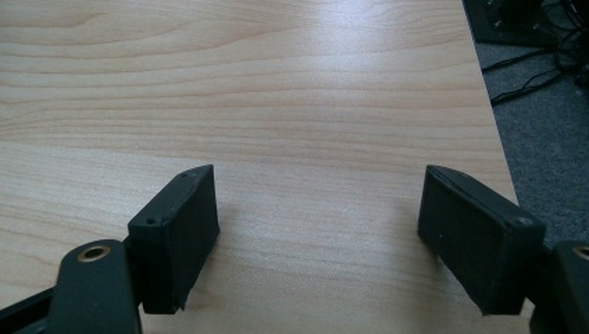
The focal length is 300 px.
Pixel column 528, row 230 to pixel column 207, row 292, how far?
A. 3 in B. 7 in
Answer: A
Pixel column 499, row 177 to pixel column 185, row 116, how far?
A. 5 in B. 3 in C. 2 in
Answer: A
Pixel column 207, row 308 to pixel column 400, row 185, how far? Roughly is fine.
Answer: 3 in
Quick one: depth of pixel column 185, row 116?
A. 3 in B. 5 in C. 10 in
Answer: B
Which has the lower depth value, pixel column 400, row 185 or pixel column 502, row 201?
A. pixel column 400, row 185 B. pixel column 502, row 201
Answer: B
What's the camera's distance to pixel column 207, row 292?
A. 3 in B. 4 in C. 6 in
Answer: B
